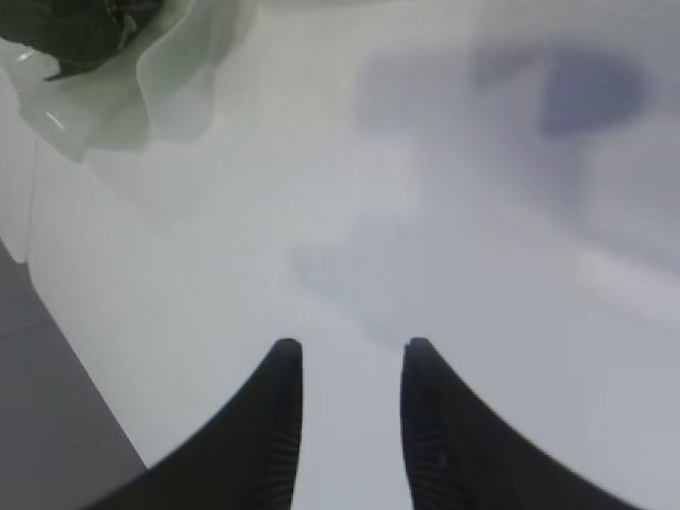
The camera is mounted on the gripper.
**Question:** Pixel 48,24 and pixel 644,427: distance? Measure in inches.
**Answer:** 10.4 inches.

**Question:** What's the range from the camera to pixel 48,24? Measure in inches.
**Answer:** 8.5 inches.

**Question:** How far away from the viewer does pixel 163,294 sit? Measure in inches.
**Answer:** 13.7 inches.

